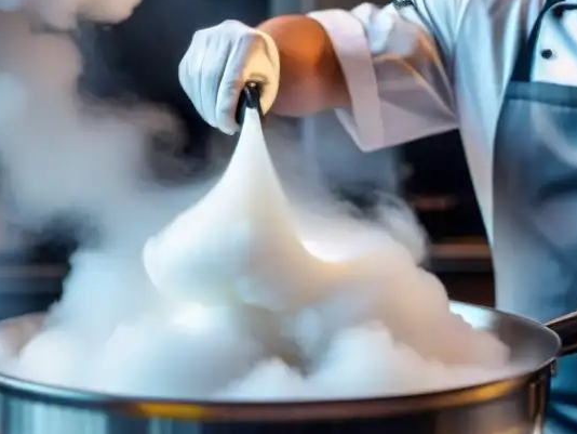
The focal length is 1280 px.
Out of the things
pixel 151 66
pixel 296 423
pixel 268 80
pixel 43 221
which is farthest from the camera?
pixel 151 66

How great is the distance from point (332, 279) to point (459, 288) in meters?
1.91

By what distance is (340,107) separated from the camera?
210 centimetres

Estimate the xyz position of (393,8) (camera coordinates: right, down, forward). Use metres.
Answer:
(0.17, -0.35, 2.13)

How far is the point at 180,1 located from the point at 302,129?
60 cm

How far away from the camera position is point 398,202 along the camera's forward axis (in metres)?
3.37

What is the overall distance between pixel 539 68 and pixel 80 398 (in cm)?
121

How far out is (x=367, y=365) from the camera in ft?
3.88

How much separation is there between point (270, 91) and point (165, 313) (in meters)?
0.45

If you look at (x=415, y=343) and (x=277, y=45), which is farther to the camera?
(x=277, y=45)

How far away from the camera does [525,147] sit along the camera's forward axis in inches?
79.8

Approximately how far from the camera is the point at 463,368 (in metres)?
1.29

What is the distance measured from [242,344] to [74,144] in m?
0.81

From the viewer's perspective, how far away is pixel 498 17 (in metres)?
2.08

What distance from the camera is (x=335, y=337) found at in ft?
4.08

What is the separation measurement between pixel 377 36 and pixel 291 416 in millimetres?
1150

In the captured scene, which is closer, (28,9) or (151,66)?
(28,9)

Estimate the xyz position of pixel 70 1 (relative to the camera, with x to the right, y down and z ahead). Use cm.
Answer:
(-30, -29, 174)

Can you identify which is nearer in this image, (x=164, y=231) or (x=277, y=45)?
(x=164, y=231)

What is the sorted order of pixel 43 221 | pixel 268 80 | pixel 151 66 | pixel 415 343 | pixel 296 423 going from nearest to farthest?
pixel 296 423
pixel 415 343
pixel 268 80
pixel 43 221
pixel 151 66

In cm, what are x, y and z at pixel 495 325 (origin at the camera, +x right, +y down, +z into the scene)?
(23, 12, 142)

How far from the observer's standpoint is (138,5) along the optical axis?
348 centimetres

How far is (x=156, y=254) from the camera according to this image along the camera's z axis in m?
1.31
